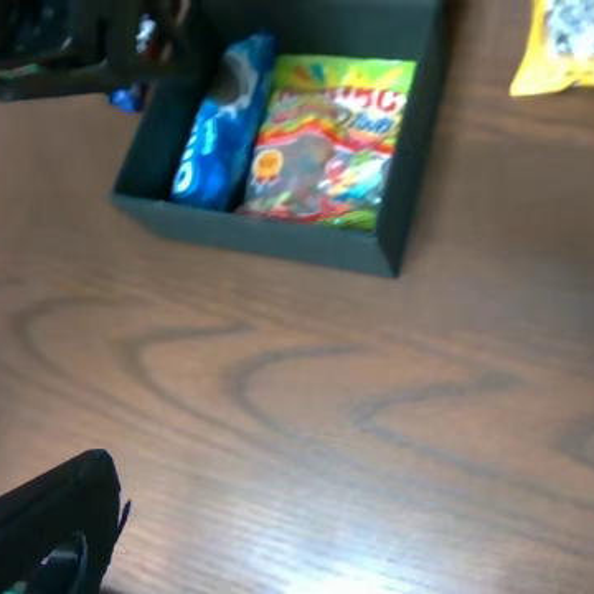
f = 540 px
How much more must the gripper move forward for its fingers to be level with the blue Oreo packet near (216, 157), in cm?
34.7
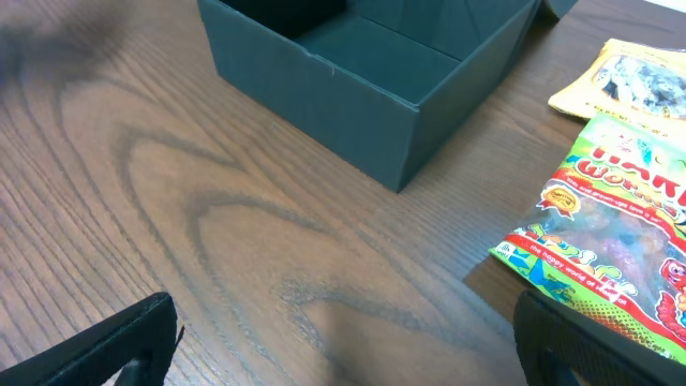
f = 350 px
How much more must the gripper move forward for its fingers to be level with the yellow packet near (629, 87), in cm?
23.5
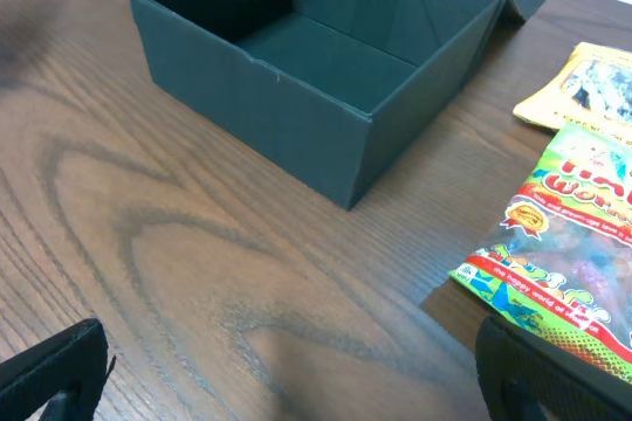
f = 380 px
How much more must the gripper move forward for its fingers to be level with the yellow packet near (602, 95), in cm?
23.6
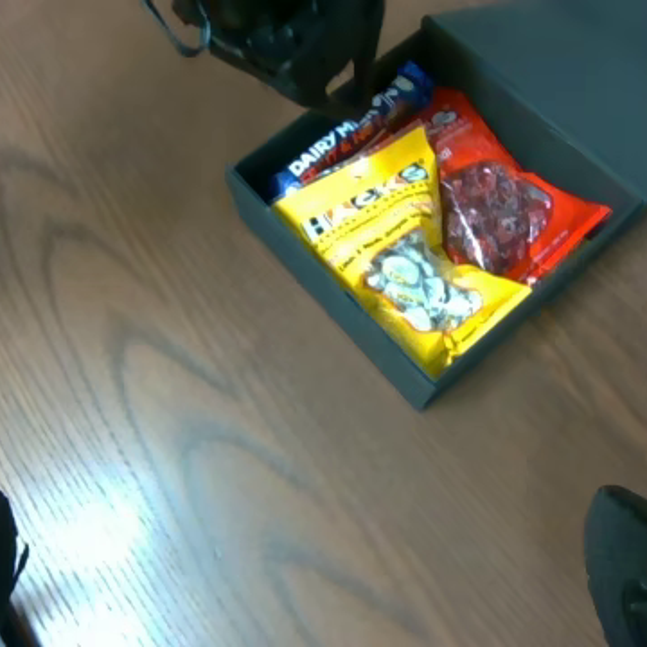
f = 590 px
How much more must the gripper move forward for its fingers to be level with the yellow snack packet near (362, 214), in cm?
29.9
